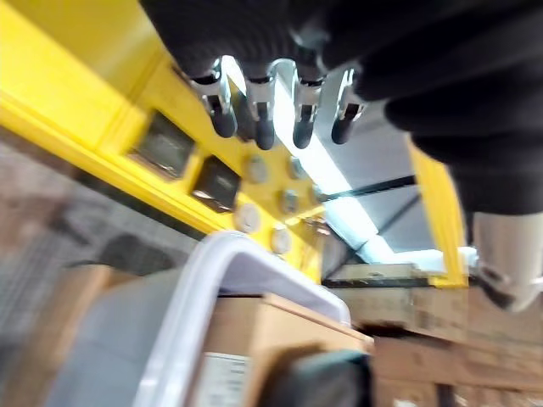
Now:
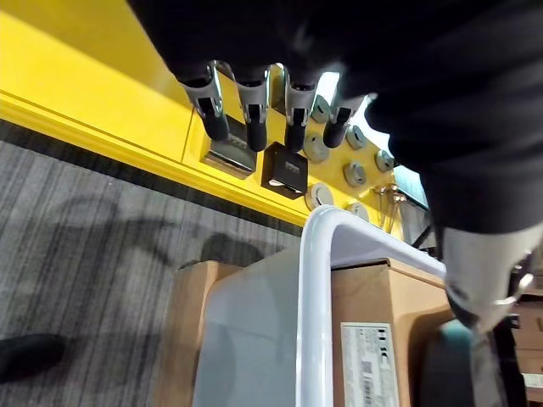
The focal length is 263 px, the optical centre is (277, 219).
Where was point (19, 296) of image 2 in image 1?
out of view
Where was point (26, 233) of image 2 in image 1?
out of view
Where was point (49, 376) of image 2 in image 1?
out of view
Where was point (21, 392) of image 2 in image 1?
out of view
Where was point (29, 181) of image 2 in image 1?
out of view
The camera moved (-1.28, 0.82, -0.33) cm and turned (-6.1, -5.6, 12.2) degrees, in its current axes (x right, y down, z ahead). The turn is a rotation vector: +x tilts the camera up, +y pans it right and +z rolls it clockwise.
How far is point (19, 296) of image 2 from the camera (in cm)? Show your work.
Same point in image 1: out of view, so can't triangulate
Estimated depth ≈ 47.6 cm
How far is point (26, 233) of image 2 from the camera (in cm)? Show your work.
Same point in image 1: out of view, so can't triangulate
Estimated depth ≈ 50.4 cm
